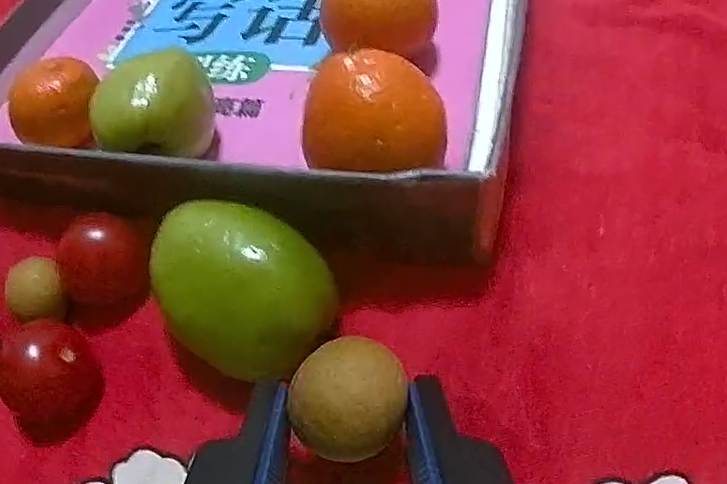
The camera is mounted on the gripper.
Quick check: is the brown round fruit at (x=349, y=391) narrow enough for fingers that open to 4.3 cm?
(A) No
(B) Yes
Answer:
(B)
To get the green fruit at (x=240, y=285) to the horizontal middle of the wrist-camera image, which way does it need to be moved sideways?
(A) left
(B) right
Answer:
(B)
Assuming the brown round fruit at (x=349, y=391) stays put, should the green fruit at (x=240, y=285) be carried down or up in the picture to reach it?
(A) up
(B) down
Answer:
(B)
